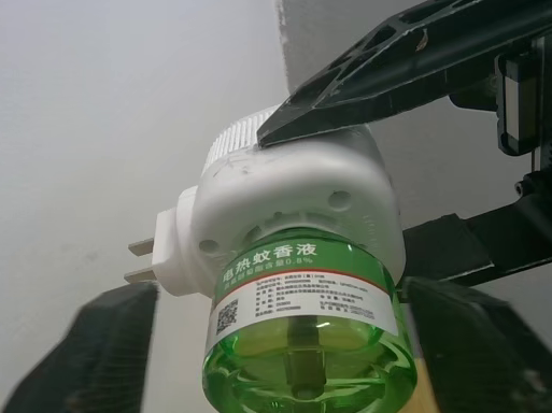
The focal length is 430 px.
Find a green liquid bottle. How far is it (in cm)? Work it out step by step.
Position in the image: (310, 357)
Endpoints: (209, 332), (406, 332)
Size in pixels = 406 - 209 = 197 px
True size ≈ 3.9 cm
Depth = focal length * true size / size in pixels = 430 * 3.9 / 197 = 8.5 cm
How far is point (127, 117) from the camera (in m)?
0.257
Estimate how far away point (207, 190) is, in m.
0.100
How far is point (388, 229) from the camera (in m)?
0.101
